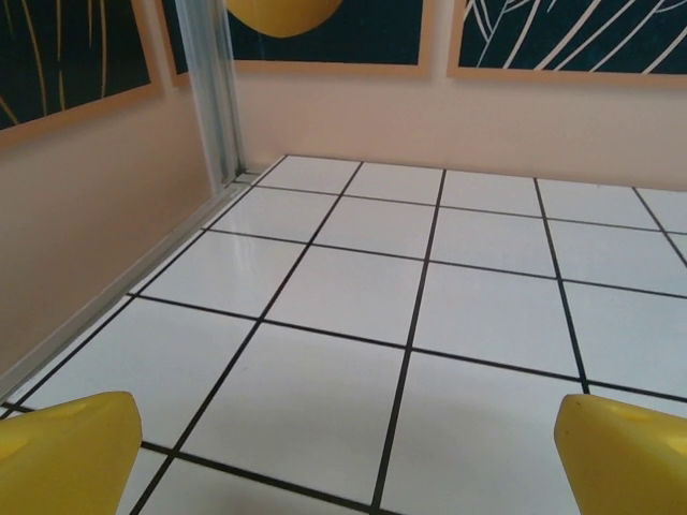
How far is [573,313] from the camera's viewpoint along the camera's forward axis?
285 millimetres

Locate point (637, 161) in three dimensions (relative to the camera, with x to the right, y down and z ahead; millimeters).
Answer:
(313, -104, 446)

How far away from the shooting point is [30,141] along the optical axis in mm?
304

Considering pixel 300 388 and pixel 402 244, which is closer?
pixel 300 388

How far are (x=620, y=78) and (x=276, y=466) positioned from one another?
46.2cm

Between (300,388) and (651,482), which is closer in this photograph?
(651,482)

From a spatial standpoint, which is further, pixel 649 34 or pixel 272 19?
pixel 272 19

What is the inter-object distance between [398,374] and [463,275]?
11.4cm

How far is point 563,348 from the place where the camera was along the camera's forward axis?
0.850 ft

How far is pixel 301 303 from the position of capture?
0.299 m

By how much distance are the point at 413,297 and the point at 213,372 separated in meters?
0.143

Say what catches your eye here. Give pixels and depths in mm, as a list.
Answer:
- metal post (210, 86): 492 mm

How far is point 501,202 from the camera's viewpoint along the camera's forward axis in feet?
1.400

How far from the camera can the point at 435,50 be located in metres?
0.441

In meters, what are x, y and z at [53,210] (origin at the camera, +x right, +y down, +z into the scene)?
(-0.222, -0.038, 0.323)

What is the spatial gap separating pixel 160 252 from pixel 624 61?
1.558 ft

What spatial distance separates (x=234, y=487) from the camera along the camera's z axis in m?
0.190

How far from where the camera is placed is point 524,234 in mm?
373
